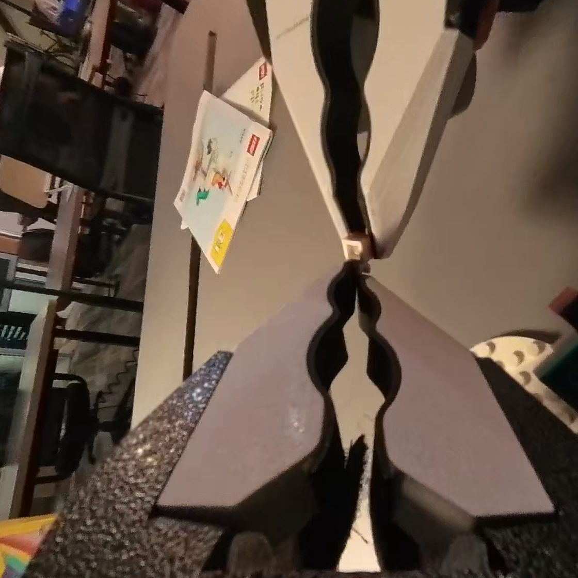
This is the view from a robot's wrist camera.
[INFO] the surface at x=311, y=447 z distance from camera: 2.8 inches
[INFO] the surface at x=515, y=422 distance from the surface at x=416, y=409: 0.7 inches
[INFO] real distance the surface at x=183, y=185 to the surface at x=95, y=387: 172.3 inches
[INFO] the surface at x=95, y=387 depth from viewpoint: 171.8 inches
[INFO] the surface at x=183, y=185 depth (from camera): 19.5 inches
